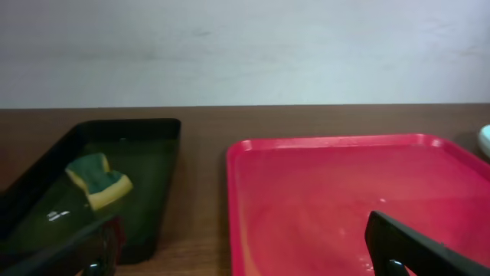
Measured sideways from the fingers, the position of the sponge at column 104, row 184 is 18.5 cm to the left.
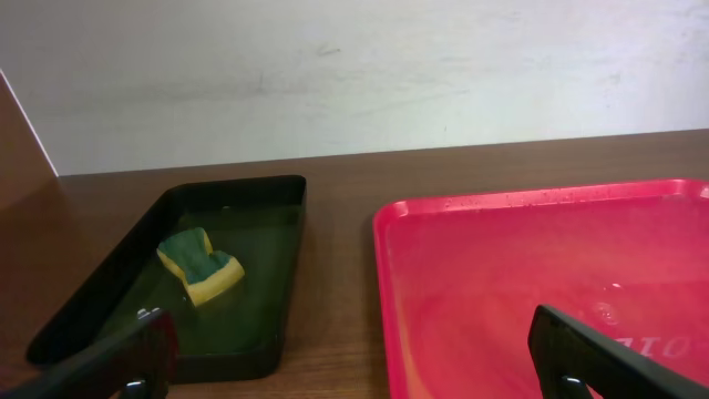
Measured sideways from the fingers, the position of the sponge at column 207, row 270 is 14.0 cm to the left.
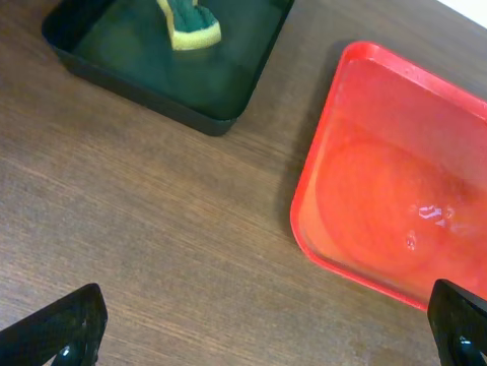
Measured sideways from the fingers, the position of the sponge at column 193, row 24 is 7.9 cm to the left.
